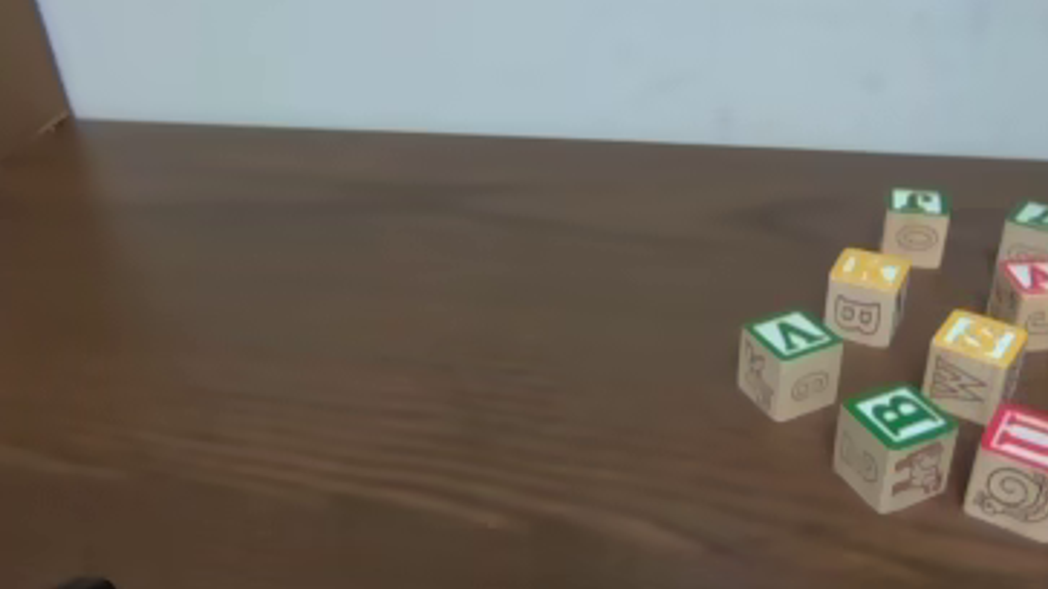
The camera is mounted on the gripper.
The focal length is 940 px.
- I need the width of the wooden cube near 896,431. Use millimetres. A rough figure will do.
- That'd be about 40 mm.
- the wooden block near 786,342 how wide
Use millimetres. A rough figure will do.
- roughly 38 mm
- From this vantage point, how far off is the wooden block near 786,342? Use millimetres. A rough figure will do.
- About 370 mm from the camera.
